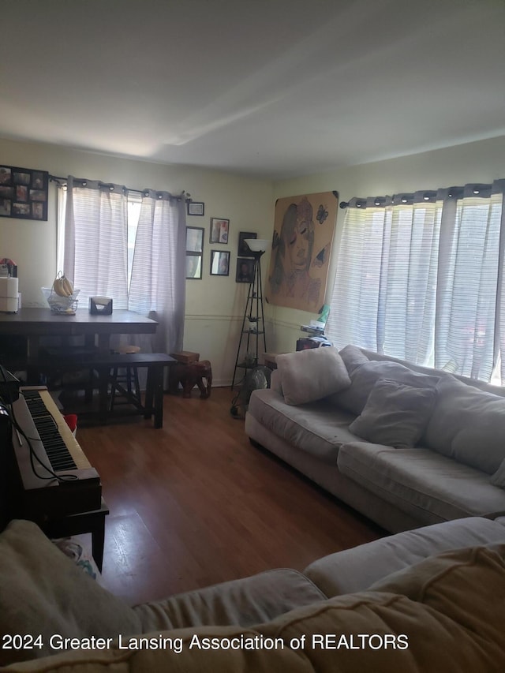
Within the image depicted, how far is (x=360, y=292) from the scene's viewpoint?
4.22 metres

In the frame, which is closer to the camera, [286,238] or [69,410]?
[69,410]

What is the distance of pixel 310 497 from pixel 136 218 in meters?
3.37

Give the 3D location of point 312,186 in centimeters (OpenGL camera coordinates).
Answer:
(62, 154, -495)

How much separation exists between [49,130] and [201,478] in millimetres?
3023

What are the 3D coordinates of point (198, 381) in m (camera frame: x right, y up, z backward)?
(-0.57, -0.48, -5.13)

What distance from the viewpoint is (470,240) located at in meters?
3.30

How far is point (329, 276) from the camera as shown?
15.4 ft

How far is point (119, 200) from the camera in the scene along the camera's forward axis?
4.82 meters

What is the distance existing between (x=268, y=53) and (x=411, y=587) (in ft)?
7.16

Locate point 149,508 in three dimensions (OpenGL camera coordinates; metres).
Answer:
(-0.61, -1.02, -2.85)

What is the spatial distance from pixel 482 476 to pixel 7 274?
3.93m

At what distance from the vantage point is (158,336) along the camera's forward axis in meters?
5.18

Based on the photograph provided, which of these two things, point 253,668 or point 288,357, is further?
point 288,357

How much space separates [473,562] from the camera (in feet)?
2.78

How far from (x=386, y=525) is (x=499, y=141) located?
2.53m

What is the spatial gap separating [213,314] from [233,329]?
0.33 meters

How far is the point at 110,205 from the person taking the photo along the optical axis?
478 centimetres

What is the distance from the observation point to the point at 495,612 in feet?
2.47

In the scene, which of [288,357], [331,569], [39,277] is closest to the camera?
[331,569]

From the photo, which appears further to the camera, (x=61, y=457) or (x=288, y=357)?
(x=288, y=357)

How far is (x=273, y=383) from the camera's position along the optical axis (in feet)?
12.7

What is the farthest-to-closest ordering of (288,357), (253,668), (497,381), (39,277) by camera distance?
(39,277)
(288,357)
(497,381)
(253,668)
